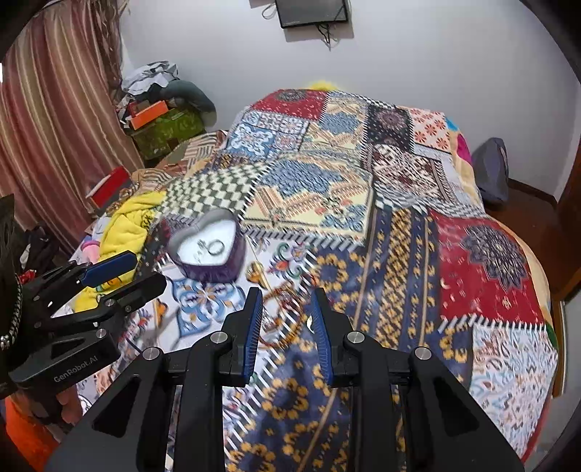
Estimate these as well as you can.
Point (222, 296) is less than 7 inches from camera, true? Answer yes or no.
No
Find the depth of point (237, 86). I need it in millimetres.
Its depth is about 1327 millimetres.
